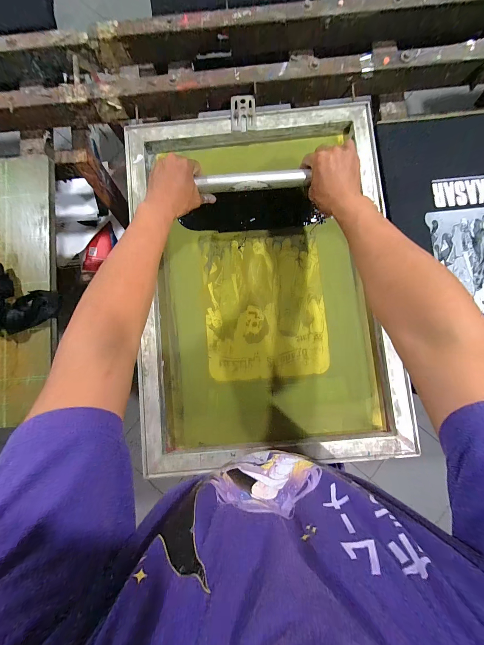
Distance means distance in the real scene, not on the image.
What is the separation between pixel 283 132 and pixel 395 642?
691 millimetres

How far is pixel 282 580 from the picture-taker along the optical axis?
0.159 meters

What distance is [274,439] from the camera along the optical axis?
0.476 meters

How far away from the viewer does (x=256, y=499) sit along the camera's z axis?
27.5 centimetres

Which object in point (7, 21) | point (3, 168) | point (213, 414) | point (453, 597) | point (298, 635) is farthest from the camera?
point (7, 21)

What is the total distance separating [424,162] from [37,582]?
2.796 feet

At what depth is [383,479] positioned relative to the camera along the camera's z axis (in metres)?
1.282

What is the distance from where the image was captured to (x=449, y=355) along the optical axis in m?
0.234

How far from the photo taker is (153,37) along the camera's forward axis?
54.0cm

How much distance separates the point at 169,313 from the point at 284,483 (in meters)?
0.367

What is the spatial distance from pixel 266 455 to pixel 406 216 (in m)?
0.589

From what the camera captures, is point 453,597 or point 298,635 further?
point 453,597

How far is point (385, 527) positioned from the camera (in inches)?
7.92

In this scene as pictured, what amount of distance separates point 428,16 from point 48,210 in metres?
0.936

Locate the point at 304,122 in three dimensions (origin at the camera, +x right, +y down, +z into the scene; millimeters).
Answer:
(132, -421, 509)

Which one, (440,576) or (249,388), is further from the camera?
(249,388)

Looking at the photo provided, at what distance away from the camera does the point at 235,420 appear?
49.3 cm

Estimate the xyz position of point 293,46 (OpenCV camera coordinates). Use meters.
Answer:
(0.120, -0.648, 0.568)

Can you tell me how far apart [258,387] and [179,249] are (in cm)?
33.5

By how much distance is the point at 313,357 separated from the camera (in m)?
0.499

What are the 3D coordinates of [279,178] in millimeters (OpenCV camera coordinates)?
(66, -250, 420)

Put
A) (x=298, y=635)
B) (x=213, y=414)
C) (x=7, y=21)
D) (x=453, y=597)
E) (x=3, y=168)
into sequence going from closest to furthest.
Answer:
(x=298, y=635) → (x=453, y=597) → (x=213, y=414) → (x=3, y=168) → (x=7, y=21)

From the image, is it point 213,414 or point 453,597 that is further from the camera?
point 213,414
